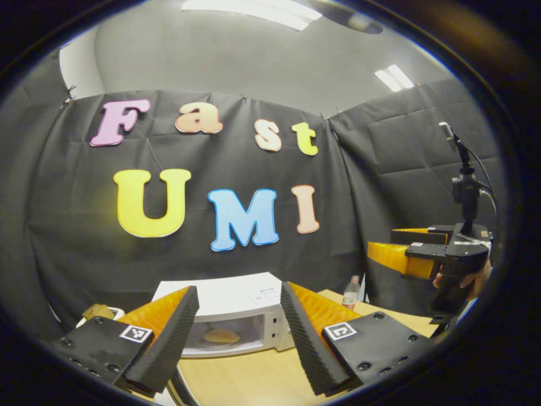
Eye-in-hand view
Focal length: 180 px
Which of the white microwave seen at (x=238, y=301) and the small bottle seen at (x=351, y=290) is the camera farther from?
That's the small bottle.
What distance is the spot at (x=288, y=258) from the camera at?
Its depth is about 92.9 cm.
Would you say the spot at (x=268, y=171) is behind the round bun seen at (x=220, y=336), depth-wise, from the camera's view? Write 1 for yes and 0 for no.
1
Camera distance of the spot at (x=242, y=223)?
The camera is 82.7 cm from the spot at (x=242, y=223).
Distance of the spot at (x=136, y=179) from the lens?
Depth: 58.4 cm.
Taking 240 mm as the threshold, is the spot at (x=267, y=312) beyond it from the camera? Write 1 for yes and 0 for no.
1
